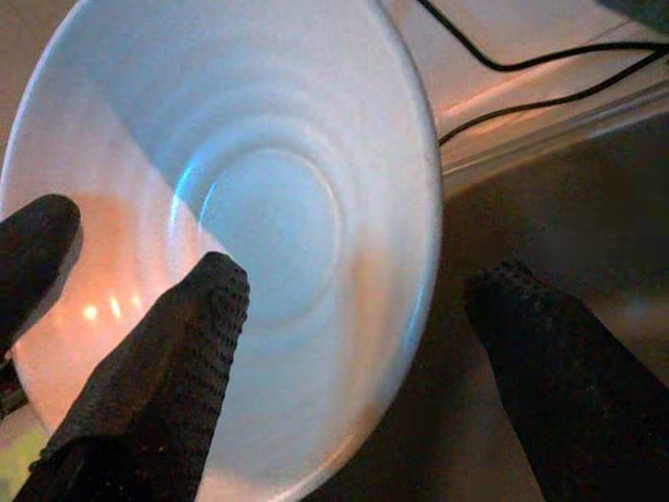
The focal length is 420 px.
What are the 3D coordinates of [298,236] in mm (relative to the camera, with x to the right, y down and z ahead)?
(-13, -2, 150)

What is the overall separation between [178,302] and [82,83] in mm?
118

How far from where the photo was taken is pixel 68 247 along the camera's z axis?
160mm

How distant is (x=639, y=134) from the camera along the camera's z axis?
0.936 feet

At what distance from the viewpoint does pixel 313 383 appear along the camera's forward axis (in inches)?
4.92

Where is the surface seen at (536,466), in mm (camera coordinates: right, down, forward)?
(36, 39, 72)

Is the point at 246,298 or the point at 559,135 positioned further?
the point at 559,135

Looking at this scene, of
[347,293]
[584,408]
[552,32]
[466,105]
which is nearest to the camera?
[584,408]

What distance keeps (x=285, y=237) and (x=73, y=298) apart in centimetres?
8.6

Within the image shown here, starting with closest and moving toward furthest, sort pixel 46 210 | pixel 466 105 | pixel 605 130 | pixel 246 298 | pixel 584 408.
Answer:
pixel 584 408 < pixel 246 298 < pixel 46 210 < pixel 605 130 < pixel 466 105

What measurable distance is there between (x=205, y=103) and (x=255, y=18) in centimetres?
3.8

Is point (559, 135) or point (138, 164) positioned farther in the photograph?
point (559, 135)

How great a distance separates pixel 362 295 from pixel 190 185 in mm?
90

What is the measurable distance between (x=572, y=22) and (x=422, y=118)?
351 millimetres

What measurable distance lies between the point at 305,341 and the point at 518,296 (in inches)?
3.04

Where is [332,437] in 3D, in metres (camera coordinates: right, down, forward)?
(0.000, 0.045, 0.097)

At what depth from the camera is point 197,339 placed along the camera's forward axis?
0.235 feet

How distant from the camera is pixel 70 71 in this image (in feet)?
0.481

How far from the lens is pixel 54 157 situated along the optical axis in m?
0.159

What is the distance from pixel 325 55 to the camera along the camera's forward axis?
0.375ft

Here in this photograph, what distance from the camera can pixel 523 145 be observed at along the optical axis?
0.339 meters

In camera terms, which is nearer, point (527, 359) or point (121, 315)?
point (527, 359)

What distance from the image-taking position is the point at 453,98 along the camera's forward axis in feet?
1.378
